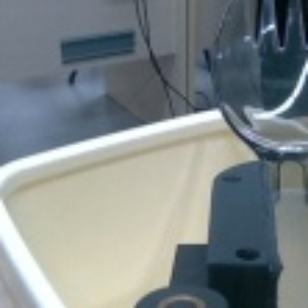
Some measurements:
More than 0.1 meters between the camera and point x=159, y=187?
Yes
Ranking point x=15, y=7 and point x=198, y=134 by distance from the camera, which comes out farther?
Point x=15, y=7
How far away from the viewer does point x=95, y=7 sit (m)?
1.66 meters
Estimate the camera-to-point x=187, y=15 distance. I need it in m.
1.79 meters
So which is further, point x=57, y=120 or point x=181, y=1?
Point x=57, y=120
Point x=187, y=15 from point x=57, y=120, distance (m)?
0.66 meters
